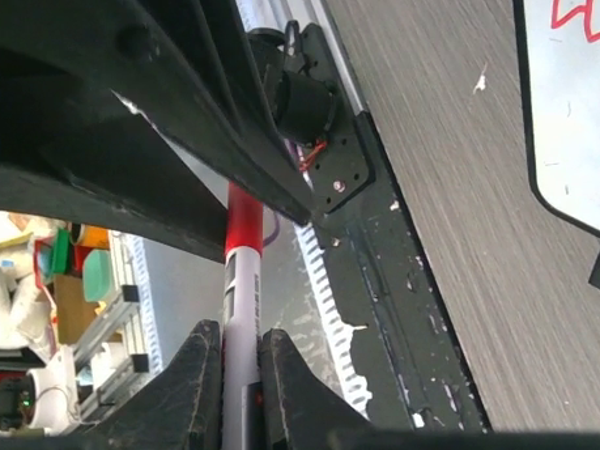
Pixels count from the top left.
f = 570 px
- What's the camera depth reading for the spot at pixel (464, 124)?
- 18.0 in.
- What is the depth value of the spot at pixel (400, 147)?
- 19.9 in.
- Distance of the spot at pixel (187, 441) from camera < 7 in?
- Yes.
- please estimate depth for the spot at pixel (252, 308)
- 5.6 in.
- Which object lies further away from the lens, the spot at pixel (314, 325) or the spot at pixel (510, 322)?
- The spot at pixel (314, 325).
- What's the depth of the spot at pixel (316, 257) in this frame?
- 22.4 in.
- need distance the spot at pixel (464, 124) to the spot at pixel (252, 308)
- 14.1 in.
